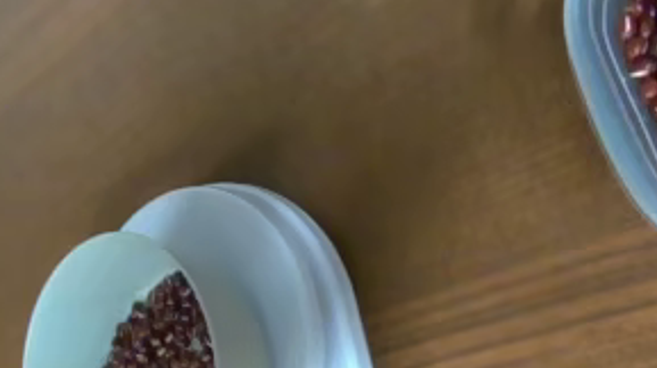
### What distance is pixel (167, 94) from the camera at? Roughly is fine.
About 42 centimeters.

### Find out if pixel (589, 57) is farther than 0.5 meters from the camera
No

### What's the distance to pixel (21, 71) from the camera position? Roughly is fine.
About 51 centimeters from the camera.

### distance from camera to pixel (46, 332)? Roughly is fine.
Roughly 32 centimeters.

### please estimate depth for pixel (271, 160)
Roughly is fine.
Pixel (271, 160) sits about 37 centimeters away.

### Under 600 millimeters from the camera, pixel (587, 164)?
Yes

